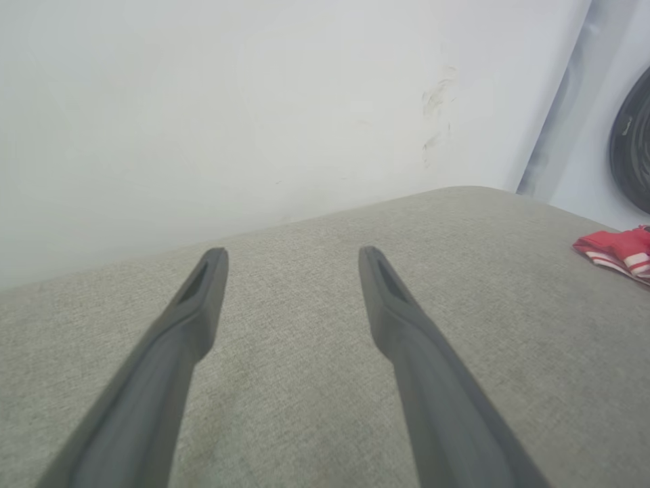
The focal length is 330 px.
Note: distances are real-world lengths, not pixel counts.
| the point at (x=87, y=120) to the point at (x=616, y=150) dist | 113.6 centimetres |
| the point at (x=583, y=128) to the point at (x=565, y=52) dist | 19.7 centimetres |
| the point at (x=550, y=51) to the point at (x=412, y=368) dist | 102.1 centimetres |
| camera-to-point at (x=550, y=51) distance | 79.3 centimetres |
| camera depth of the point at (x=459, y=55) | 63.3 centimetres |
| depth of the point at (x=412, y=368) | 6.9 centimetres |
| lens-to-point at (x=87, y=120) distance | 34.1 centimetres |
